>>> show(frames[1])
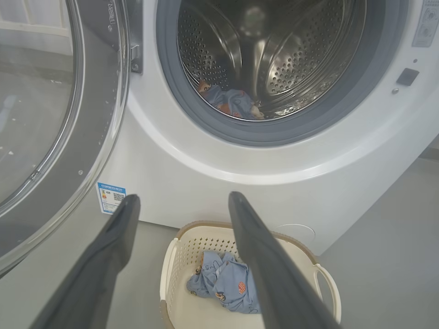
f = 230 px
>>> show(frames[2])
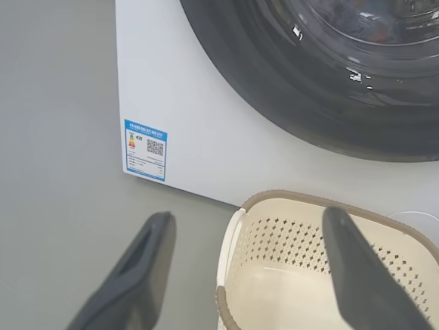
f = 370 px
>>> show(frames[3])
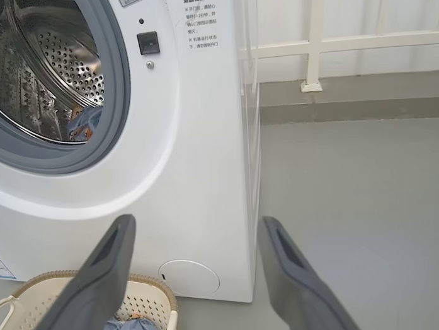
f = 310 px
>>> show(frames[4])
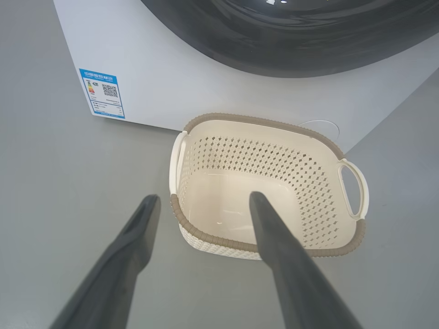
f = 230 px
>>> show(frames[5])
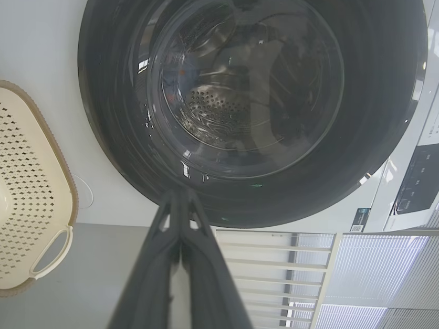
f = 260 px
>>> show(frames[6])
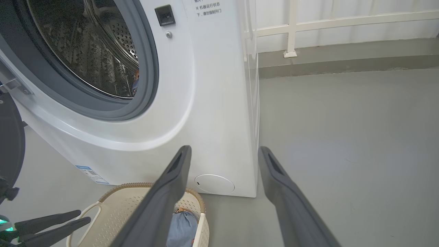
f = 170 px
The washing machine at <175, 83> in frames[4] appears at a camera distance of fifteen inches.
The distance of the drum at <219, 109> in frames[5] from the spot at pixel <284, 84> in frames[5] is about four inches.
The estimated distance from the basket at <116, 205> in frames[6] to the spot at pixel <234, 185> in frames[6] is twelve inches.
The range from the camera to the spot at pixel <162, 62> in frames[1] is thirteen inches.
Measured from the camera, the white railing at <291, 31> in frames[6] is thirty-three inches away.
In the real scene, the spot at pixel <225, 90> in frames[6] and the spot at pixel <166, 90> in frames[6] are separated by four inches, point to point.
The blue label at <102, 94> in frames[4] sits sixteen inches from the camera.
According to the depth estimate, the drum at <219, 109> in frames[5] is seventeen inches from the camera.
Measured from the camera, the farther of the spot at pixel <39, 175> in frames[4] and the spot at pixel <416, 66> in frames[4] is the spot at pixel <39, 175> in frames[4].
